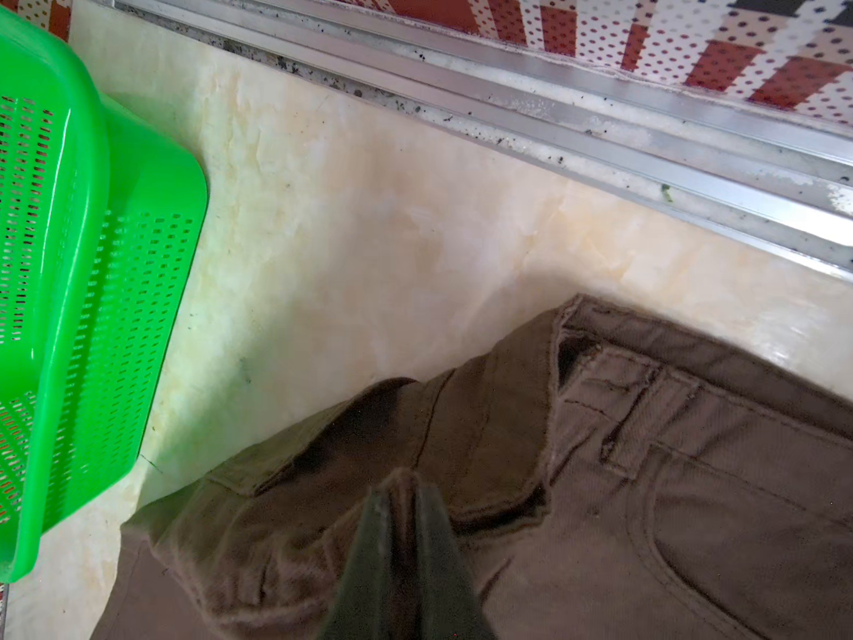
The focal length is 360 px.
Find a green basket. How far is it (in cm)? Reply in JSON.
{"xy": [46, 203], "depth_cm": 36.0}
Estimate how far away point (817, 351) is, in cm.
14.7
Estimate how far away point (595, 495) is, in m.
0.183
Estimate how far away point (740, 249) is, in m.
0.157
